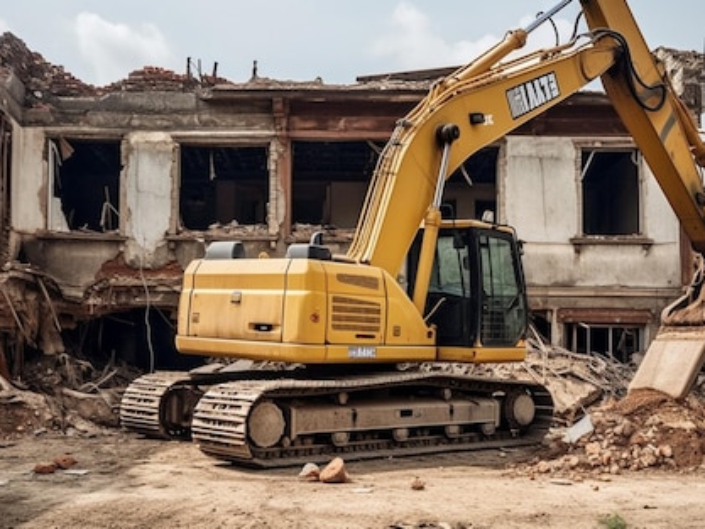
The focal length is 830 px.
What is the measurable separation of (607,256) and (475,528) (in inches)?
409

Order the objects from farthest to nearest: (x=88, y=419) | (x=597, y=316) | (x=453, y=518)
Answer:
(x=597, y=316), (x=88, y=419), (x=453, y=518)

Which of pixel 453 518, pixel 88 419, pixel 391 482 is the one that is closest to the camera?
pixel 453 518

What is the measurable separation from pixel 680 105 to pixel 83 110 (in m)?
10.3

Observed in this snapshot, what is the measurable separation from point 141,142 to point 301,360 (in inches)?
343

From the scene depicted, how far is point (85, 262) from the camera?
14938 millimetres

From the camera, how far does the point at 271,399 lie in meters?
8.11

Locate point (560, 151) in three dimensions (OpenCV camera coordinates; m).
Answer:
(3.85, -2.10, 15.39)

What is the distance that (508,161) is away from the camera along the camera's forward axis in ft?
50.6

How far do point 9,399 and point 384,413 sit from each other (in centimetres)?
588

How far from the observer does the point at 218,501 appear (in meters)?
6.54

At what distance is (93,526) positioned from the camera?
5694 mm

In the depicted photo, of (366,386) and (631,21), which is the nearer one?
(366,386)

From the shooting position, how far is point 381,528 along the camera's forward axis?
5723 mm

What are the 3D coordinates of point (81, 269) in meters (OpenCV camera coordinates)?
(-4.87, 0.09, 14.92)

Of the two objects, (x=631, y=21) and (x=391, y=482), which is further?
(x=631, y=21)

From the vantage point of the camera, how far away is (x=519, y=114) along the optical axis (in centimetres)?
957

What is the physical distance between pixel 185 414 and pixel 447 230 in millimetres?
3888

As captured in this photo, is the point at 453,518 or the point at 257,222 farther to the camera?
the point at 257,222

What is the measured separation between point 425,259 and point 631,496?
3.13 m

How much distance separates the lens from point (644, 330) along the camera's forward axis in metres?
15.2

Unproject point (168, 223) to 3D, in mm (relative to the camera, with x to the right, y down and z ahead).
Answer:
(-3361, -740, 15123)

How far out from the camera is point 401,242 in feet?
28.7
